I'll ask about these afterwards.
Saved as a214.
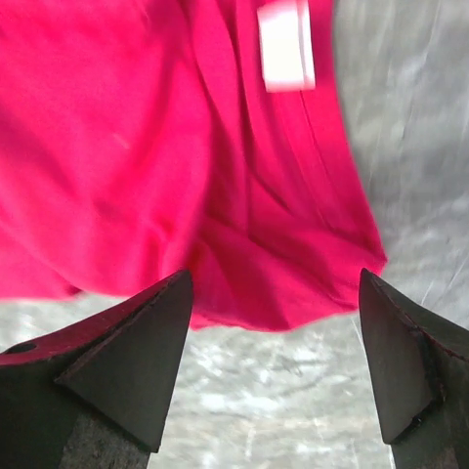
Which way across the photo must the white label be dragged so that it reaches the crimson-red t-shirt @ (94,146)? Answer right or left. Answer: left
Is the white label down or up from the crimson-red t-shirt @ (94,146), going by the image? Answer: up
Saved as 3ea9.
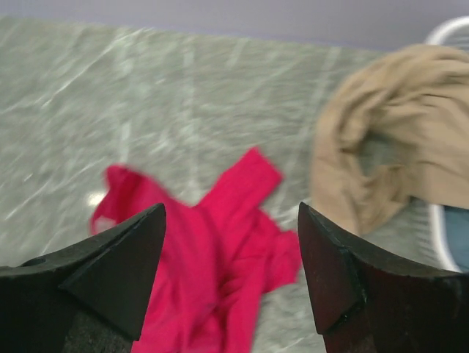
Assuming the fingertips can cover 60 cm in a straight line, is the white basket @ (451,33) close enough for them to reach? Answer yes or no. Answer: yes
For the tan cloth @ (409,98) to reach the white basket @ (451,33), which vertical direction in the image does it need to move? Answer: up
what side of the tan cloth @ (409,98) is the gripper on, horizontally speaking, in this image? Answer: left
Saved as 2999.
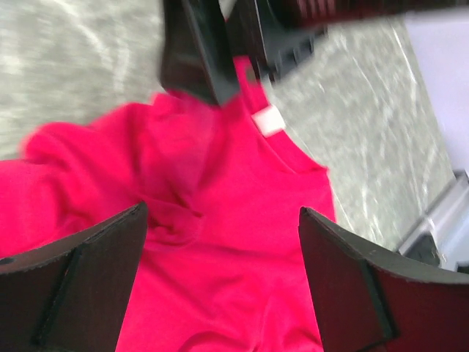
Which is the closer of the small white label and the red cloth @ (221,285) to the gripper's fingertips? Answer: the red cloth
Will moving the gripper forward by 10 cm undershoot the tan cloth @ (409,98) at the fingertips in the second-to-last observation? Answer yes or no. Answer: yes
